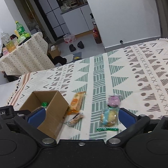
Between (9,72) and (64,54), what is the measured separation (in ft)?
4.687

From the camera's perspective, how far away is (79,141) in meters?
0.059

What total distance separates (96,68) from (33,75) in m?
0.542

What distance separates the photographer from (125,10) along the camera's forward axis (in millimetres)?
1179

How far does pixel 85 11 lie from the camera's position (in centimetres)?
224.4

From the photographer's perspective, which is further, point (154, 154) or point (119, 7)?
point (119, 7)

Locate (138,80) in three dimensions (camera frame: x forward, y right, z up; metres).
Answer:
(0.404, 0.211, 0.013)

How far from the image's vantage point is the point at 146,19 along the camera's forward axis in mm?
1192

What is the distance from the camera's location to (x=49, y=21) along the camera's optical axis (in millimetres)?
2929

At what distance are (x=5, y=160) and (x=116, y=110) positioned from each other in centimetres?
32.8

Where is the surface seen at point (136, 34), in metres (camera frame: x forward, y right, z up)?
(1.376, 0.755, 0.696)

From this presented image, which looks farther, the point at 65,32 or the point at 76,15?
the point at 65,32

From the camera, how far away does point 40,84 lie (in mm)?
706

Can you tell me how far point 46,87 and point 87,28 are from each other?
2.355m

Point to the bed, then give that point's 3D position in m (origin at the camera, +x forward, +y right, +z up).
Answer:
(154, 87), at (0.348, 0.251, -0.013)

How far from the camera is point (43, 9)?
2671 mm

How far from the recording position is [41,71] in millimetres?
825
